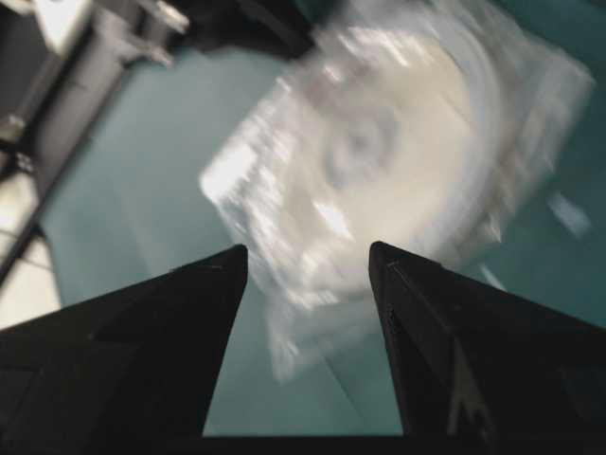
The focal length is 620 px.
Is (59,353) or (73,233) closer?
(59,353)

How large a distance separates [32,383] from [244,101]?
1.316ft

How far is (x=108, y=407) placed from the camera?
0.267ft

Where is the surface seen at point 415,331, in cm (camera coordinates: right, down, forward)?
(2.0, 1.6, 10.3)

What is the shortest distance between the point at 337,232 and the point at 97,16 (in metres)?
0.473

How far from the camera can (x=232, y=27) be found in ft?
1.436

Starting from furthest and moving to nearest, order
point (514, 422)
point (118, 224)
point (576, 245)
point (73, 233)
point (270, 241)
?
point (73, 233) → point (118, 224) → point (270, 241) → point (576, 245) → point (514, 422)

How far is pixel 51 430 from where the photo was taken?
0.264 ft

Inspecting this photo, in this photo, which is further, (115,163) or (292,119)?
(115,163)

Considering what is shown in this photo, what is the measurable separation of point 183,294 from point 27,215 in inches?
24.30

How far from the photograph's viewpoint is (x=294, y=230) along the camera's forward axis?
389 millimetres

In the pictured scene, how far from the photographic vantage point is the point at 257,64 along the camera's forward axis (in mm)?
464

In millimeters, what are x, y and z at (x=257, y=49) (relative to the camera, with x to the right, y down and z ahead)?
(-30, -134, 443)

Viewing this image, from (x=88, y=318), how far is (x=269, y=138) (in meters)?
0.341

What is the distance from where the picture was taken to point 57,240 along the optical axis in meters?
0.632

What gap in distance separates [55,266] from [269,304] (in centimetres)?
32.3

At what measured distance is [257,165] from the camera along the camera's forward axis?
43.1 cm

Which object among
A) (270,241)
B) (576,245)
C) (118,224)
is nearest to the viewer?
(576,245)

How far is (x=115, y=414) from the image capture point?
3.32 inches

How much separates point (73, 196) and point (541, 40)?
1.581ft

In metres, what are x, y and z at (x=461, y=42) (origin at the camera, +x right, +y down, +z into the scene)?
(0.089, -0.106, 0.334)

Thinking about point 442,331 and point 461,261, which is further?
point 461,261

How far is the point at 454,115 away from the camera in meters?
0.325
